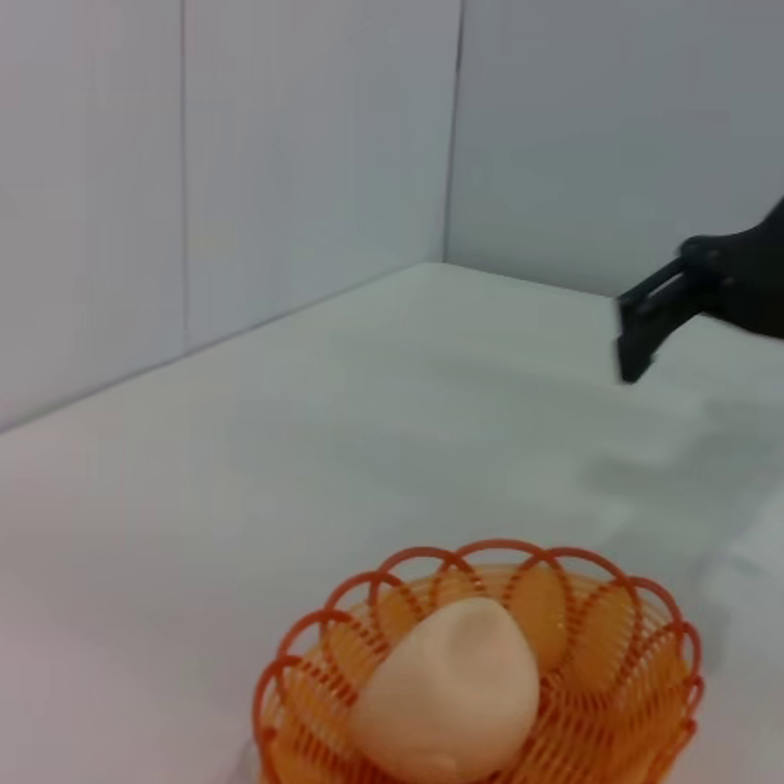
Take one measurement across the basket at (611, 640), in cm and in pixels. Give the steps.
Physical span ≈ 13.8 cm
Opposite edges: (260, 682), (702, 682)
Span in pixels = 702 − 260 = 442 px
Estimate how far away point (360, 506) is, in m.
0.509
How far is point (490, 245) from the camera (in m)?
0.924
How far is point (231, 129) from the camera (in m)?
0.632
